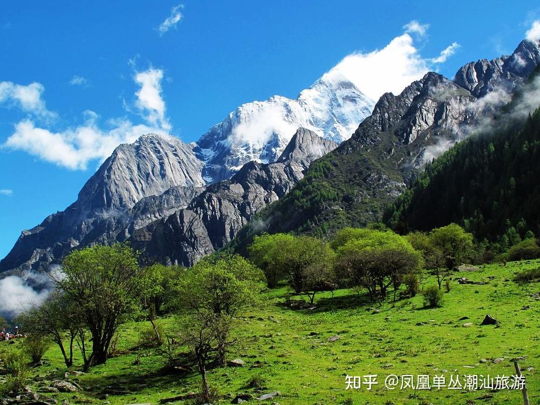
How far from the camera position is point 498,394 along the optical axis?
19.2 m

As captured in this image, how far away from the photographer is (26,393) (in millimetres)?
24531

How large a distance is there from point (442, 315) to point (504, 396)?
26.3 metres

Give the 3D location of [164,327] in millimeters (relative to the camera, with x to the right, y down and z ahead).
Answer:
(-13290, 15709, 53982)

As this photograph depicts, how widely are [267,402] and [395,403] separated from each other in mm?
6589

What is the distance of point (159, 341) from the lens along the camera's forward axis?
4255cm

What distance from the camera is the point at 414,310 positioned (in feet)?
162

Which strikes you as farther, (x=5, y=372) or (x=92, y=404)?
(x=5, y=372)

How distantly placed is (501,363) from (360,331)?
18168 mm

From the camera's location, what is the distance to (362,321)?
46.7 metres

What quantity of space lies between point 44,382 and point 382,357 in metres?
23.5

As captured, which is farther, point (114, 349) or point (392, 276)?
point (392, 276)

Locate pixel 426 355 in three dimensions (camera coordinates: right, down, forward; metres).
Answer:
(10.58, 10.38, 29.09)

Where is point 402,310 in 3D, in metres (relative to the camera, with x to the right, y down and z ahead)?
(15.37, 12.54, 50.10)

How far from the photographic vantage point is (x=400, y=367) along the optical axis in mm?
26625

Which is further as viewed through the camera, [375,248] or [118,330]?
[375,248]

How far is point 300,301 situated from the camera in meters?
62.9

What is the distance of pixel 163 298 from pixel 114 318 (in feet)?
142

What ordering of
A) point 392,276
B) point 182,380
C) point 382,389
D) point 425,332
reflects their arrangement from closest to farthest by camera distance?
point 382,389 → point 182,380 → point 425,332 → point 392,276

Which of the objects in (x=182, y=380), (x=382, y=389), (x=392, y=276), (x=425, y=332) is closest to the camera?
(x=382, y=389)

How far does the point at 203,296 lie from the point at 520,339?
2551 centimetres

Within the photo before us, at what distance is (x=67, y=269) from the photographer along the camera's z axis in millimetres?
38328

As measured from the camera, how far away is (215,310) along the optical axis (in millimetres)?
39429
